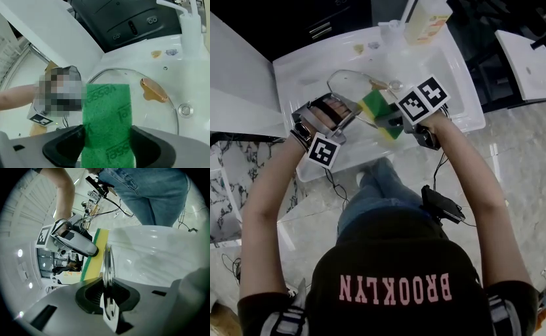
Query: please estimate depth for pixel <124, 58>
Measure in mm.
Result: Around 342 mm.
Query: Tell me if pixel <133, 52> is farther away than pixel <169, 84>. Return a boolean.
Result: True
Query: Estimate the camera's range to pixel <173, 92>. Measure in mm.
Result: The camera is 231 mm from pixel <173, 92>.
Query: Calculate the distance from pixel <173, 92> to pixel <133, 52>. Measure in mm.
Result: Best guess: 239 mm.
